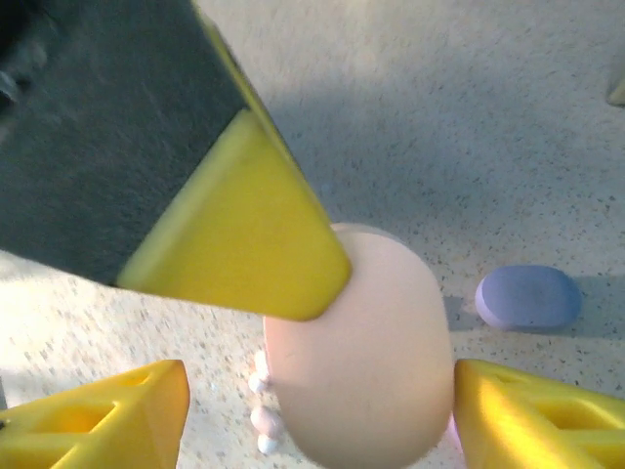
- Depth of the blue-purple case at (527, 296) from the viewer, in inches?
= 9.3
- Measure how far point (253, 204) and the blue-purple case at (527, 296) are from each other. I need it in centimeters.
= 22.9
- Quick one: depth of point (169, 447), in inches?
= 3.3
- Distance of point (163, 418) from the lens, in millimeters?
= 80
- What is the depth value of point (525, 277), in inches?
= 9.5
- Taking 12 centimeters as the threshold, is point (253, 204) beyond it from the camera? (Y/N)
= N
